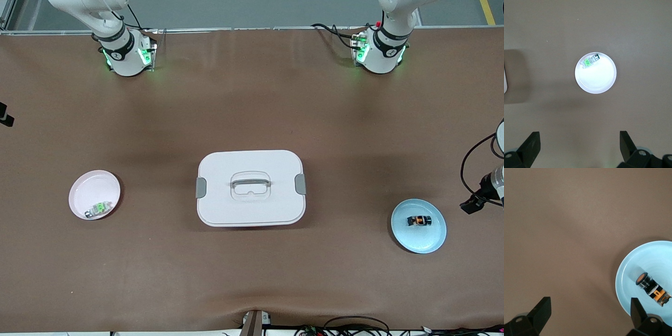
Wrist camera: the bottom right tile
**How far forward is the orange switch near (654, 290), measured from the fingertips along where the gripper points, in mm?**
99 mm.

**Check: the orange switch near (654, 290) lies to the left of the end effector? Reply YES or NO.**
NO.

